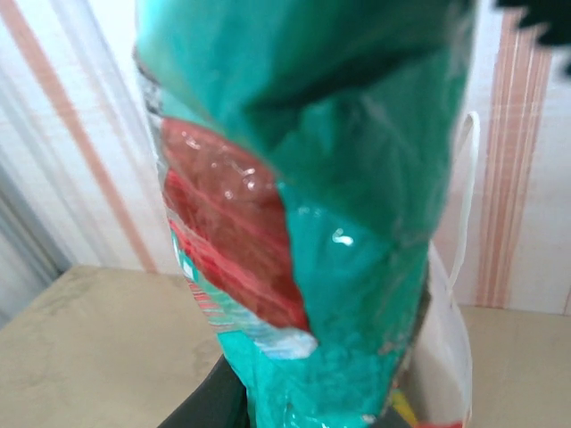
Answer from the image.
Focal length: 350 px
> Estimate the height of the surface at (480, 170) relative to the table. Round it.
0.22 m
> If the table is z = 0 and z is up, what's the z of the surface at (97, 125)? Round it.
0.32 m
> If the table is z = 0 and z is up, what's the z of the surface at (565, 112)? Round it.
0.28 m
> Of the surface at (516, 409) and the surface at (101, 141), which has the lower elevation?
the surface at (516, 409)
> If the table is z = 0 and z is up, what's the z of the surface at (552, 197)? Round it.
0.18 m
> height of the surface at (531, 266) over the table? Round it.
0.08 m
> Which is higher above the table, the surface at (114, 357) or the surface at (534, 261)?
the surface at (534, 261)
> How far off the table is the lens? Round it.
0.44 m
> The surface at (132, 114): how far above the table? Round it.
0.33 m
